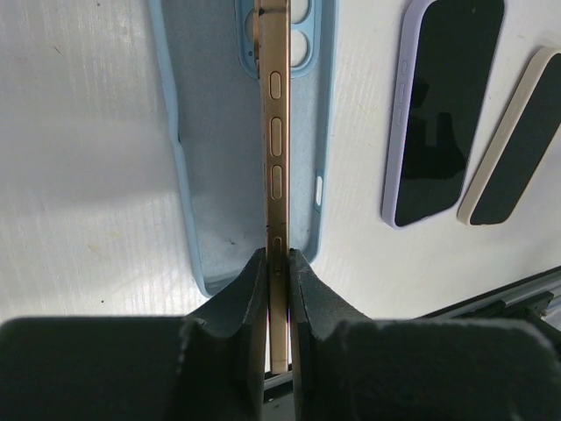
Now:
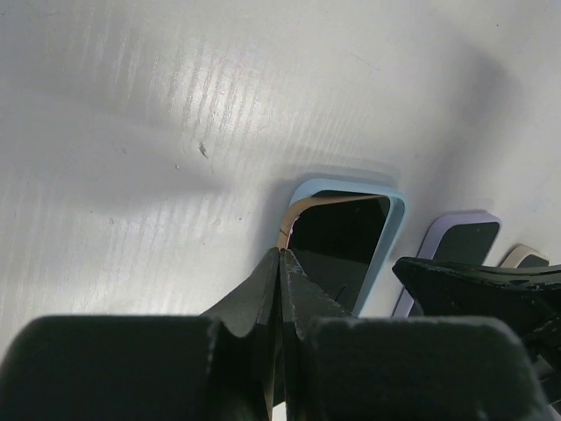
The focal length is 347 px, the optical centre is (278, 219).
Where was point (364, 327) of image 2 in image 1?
on the gripper
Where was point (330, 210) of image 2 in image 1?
out of view
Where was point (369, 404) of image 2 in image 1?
on the gripper
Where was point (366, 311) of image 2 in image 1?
[347, 156]
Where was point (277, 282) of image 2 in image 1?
on the gripper
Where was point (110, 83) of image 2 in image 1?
out of view
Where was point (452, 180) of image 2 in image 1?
out of view
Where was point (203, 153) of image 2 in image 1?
out of view
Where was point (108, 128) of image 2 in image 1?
out of view
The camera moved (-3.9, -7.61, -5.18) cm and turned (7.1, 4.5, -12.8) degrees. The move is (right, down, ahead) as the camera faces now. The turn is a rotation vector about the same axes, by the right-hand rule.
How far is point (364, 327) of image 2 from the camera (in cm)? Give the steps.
Same point in image 1: it moves with the camera, so can't triangulate
Estimated depth ≈ 3.4 cm
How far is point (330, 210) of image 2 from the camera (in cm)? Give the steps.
Same point in image 1: out of view, so can't triangulate
Estimated depth ≈ 18.9 cm
